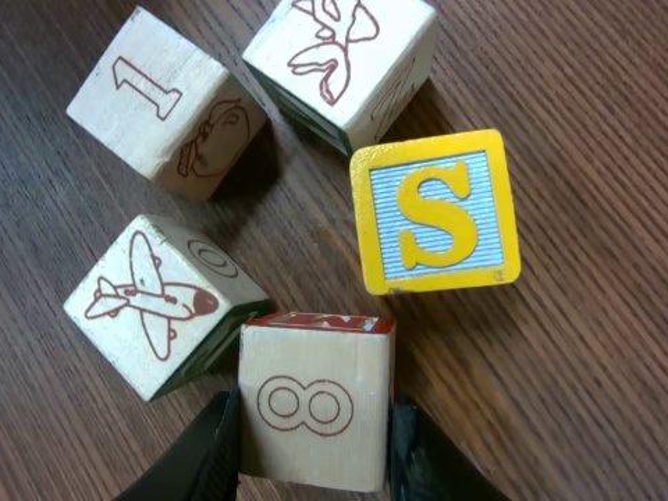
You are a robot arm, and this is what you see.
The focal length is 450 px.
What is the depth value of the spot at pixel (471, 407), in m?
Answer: about 0.115m
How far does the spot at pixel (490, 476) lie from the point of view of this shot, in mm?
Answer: about 113mm
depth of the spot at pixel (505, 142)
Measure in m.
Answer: about 0.117m
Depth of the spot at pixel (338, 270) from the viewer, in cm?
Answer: about 12.1cm
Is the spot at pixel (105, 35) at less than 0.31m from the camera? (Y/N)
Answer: Y
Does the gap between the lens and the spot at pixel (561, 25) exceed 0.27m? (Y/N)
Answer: N
